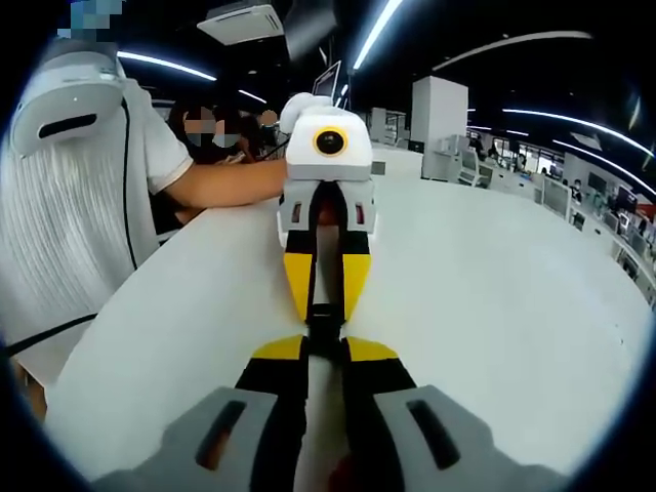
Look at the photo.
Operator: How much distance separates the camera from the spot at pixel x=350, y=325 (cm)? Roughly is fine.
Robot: 14
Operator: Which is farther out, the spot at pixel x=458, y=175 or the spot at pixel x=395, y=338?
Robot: spot at pixel x=458, y=175
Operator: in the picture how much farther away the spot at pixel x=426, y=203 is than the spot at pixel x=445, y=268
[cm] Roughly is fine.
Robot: 20
